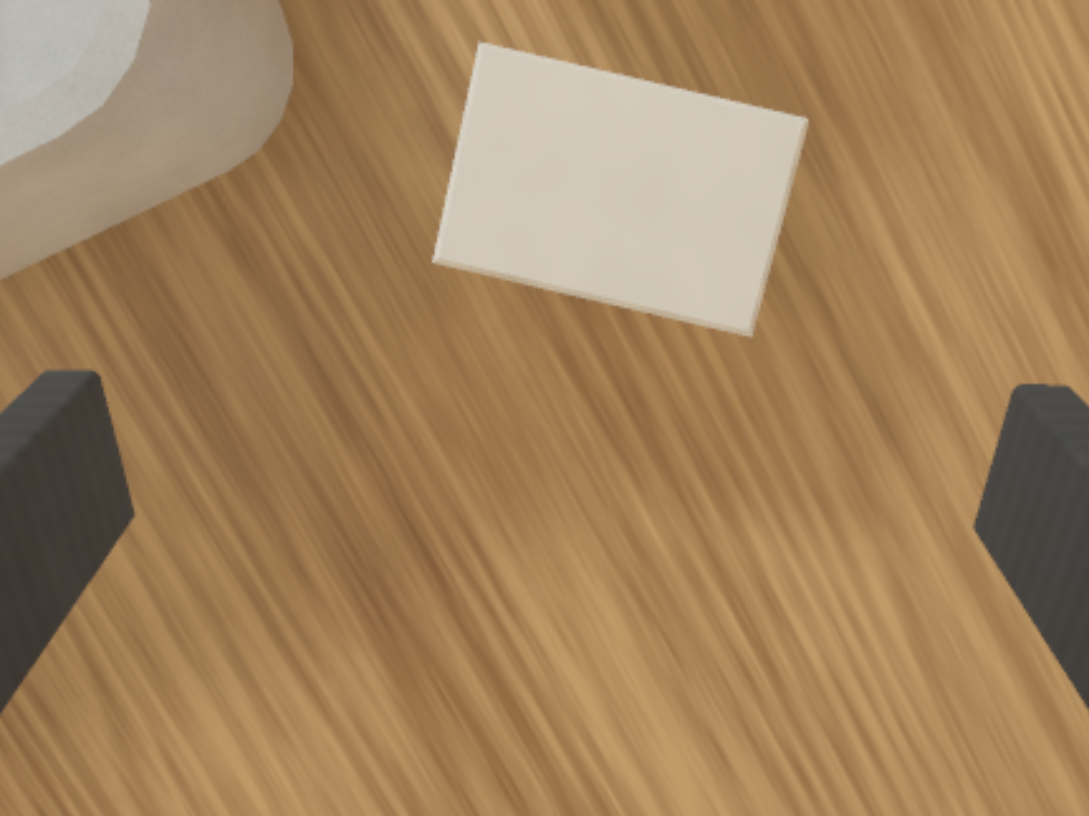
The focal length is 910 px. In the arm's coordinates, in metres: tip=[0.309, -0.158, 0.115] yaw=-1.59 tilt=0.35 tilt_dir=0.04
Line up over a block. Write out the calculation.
Block: pixel (617, 190)
Spot straight below the gripper: (567, 337)
Offset right in the picture: about 0.010 m
Offset up in the picture: about 0.034 m
Picture right, in the arm's axes = (cos(yaw), sin(yaw)) = (cos(-1.59), sin(-1.59)) = (-0.019, -1.000)
Picture up, in the arm's axes = (-sin(yaw), cos(yaw)) = (1.000, -0.019)
Move = offset right * picture right + offset up * picture up = 0.010 * (-0.019, -1.000) + 0.034 * (1.000, -0.019) = (0.034, -0.011) m
New position = tip + move = (0.309, -0.158) + (0.034, -0.011) = (0.343, -0.169) m
Distance to move = sqrt(0.034^2 + (-0.011)^2) = 0.036 m
Lined up already (within 0.02 m)? 0.036 >= 0.02, so no
